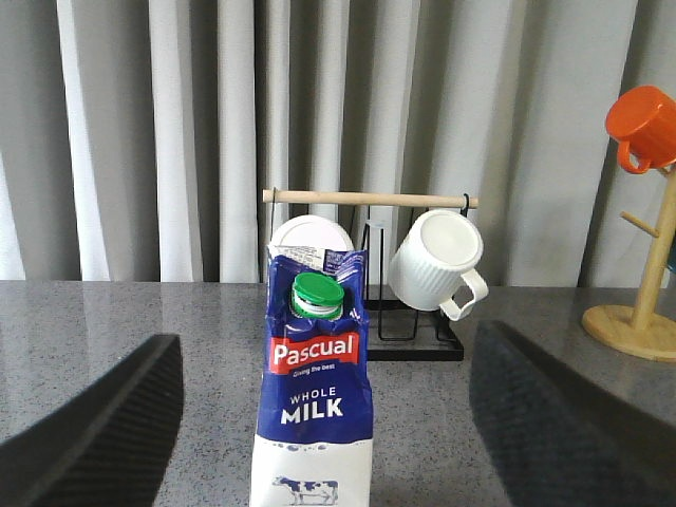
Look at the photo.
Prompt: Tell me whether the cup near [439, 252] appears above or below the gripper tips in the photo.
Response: above

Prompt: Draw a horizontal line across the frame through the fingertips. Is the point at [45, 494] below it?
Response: yes

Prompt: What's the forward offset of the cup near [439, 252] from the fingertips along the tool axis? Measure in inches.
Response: approx. 15.4 inches

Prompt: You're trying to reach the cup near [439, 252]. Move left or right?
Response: right

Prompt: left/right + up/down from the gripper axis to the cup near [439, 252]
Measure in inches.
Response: right by 4.3 inches, down by 5.3 inches

